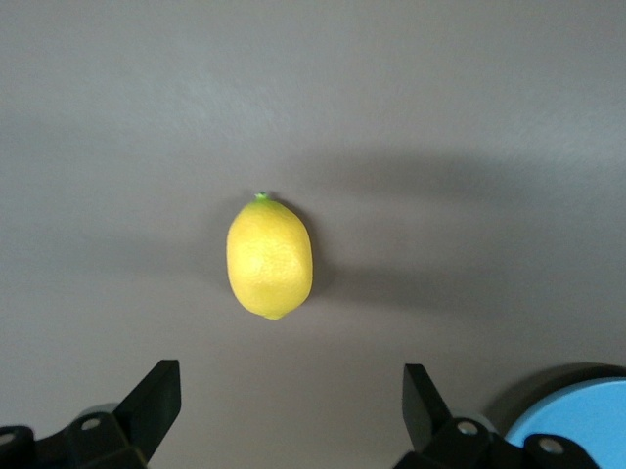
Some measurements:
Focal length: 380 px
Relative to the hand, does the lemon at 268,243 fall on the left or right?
Left.

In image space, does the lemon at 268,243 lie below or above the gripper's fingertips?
Above.

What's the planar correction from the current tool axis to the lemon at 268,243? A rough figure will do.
Left 2 centimeters, then up 5 centimeters.

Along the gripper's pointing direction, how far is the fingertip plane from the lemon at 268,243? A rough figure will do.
Roughly 10 centimeters.

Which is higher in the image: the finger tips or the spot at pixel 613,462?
The finger tips.

